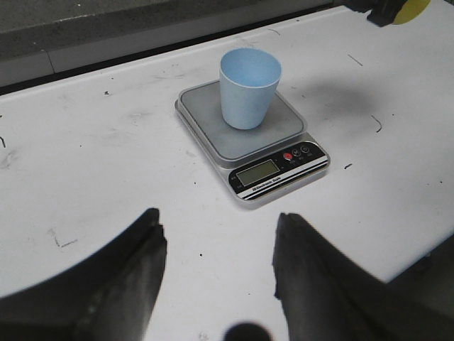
breadth of the cup at pixel x=250, y=72:
0.066 meters
